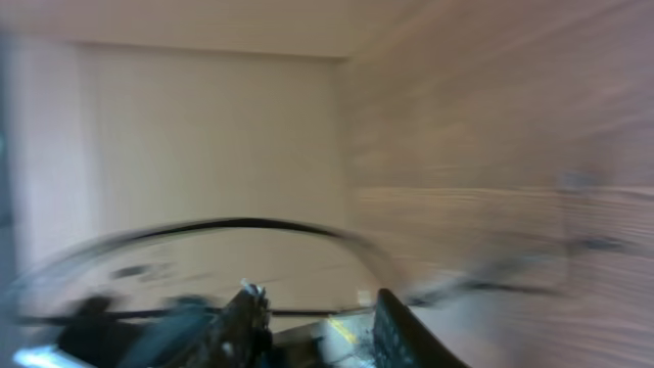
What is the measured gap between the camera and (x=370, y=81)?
34.78 inches

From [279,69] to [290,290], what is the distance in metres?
0.652

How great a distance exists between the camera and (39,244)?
0.761 meters

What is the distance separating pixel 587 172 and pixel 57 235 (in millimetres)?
1039

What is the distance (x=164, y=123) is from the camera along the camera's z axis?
855 mm

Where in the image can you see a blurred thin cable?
[235,225]

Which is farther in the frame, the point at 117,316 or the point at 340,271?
the point at 340,271

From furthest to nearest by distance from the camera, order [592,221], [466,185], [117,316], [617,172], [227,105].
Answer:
1. [227,105]
2. [466,185]
3. [592,221]
4. [617,172]
5. [117,316]

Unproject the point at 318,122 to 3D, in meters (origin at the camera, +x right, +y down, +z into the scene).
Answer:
(-0.017, -0.180, 0.996)

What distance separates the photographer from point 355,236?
3.381ft

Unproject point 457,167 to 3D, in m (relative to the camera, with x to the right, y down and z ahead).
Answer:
(0.254, -0.029, 0.630)

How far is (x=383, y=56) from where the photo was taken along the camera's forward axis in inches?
32.22

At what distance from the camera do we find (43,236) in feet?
2.507

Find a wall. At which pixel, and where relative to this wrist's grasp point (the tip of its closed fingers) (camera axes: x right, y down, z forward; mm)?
(204, 122), offset (-320, -196, 796)

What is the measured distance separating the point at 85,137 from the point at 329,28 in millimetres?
640

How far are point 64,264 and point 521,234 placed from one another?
0.970m

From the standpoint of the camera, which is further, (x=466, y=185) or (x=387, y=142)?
(x=387, y=142)

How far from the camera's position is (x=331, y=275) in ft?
3.337

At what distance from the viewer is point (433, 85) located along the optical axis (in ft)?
2.193
